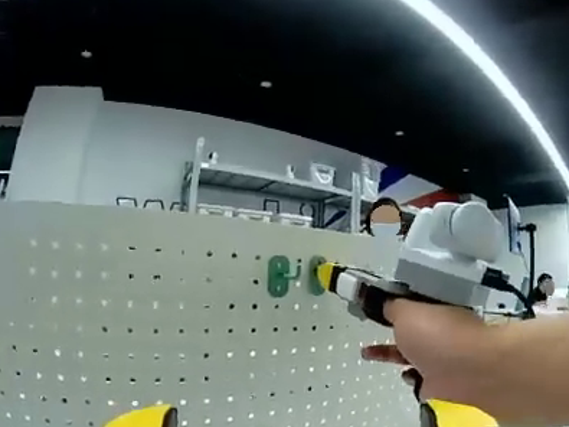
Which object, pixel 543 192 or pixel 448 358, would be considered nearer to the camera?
pixel 448 358

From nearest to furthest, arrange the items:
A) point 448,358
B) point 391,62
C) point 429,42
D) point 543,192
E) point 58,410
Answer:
point 448,358 < point 58,410 < point 429,42 < point 391,62 < point 543,192

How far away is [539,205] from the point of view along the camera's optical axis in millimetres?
4323

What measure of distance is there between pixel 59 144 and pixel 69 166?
23.9 cm

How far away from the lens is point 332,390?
335mm

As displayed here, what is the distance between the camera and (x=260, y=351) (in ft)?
0.985

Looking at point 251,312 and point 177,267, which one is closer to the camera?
point 177,267

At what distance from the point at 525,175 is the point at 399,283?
5.172m

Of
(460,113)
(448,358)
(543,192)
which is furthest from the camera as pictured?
(543,192)

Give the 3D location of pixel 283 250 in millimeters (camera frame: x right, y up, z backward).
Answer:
(-2, -40, -328)

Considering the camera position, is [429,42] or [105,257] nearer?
[105,257]

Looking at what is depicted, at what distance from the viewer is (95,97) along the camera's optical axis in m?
2.275

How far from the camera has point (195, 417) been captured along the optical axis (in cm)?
25.6

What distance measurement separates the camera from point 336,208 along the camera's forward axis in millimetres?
3518

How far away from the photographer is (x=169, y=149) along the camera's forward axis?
8.998 ft

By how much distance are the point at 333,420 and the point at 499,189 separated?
18.082ft

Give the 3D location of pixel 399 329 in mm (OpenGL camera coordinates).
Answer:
(82, -80, -194)

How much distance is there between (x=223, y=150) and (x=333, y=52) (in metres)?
1.425

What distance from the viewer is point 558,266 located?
144.31 inches

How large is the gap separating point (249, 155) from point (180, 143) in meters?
0.723

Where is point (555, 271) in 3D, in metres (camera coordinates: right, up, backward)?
(4.723, -0.763, -3.682)

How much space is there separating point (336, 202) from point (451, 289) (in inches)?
123.35

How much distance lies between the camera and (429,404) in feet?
0.303
